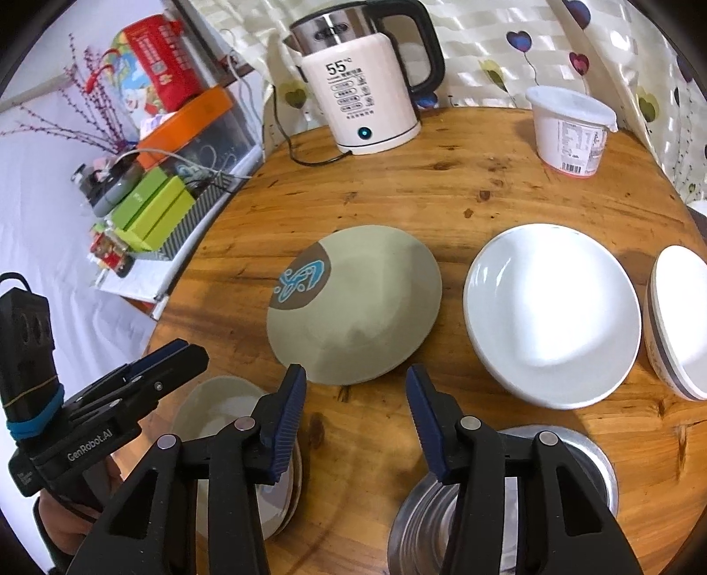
what is distance of point (512, 471) to the camera
Answer in millimeters. Roughly is fine. Say it as you would aloud.
Sixty-two millimetres
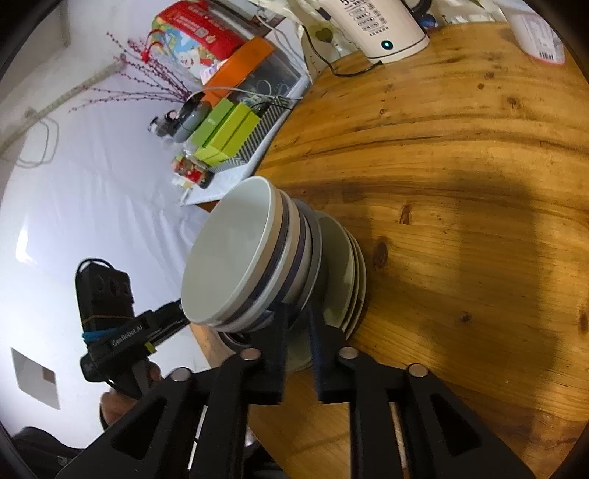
what is distance of point (274, 419) to the camera
Answer in millimeters. Roughly is fine. Say it as you would aloud.
One hundred seventy-two millimetres
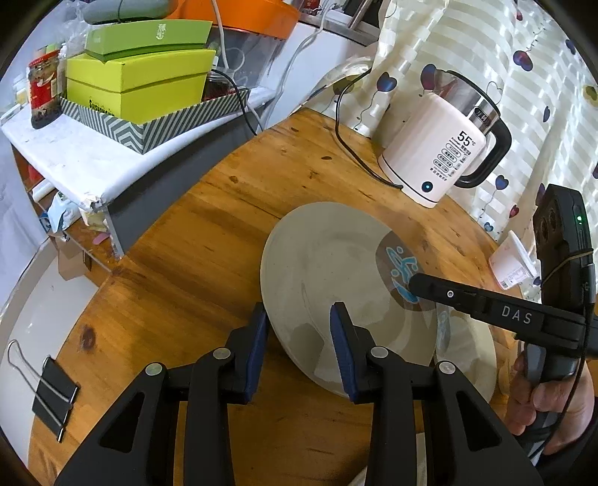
what is distance of point (455, 353) to the camera
Answer in millimeters. Roughly is fine. Say it as you would aloud.
One hundred eighty-one millimetres
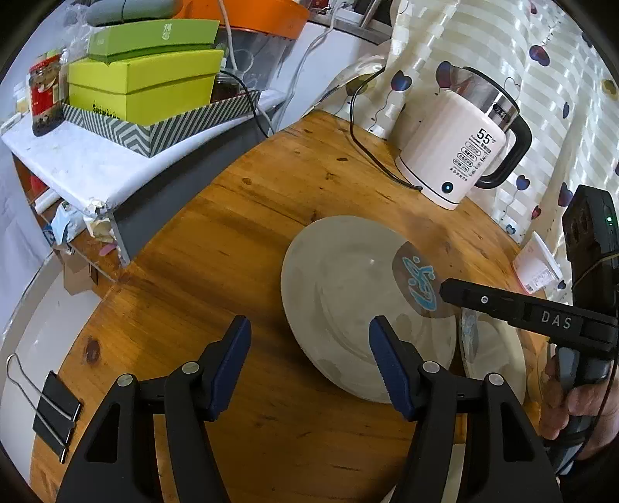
what is distance of point (175, 343) to the camera
Answer in millimeters. Roughly is fine. Say it as you would aloud.
One hundred twelve millimetres
